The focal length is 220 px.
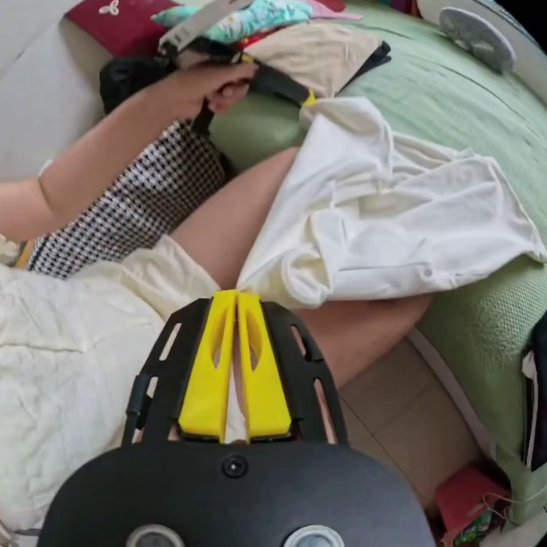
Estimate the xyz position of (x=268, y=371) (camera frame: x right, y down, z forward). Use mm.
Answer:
(-1, 35, 73)

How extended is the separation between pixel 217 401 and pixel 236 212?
10.43 inches

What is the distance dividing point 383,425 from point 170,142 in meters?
1.164

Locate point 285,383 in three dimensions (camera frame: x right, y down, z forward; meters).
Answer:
(0.005, 0.038, 0.069)

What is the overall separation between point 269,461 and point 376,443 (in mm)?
820

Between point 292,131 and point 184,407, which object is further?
point 292,131

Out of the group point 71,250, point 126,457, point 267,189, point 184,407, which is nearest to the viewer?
point 126,457

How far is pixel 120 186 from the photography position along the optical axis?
1.858ft

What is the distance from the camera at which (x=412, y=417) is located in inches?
22.39

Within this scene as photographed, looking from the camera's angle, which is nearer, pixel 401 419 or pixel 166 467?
pixel 166 467

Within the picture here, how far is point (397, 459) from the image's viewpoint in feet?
1.716

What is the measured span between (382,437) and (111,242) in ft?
3.923

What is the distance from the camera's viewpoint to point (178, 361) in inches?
2.76

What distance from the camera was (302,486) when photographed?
36mm

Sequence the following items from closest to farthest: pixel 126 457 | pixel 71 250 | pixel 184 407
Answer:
pixel 126 457
pixel 184 407
pixel 71 250

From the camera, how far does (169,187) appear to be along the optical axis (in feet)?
2.261

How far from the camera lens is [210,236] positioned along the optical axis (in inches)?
11.71

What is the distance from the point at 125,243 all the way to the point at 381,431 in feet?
3.785

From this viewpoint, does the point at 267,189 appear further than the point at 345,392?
No

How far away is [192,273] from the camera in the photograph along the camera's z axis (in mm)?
289

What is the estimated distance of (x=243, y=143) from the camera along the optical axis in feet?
1.496

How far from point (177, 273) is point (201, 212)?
0.324 feet

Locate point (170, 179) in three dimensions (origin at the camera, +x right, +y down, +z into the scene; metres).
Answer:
(-0.344, -0.338, 0.670)
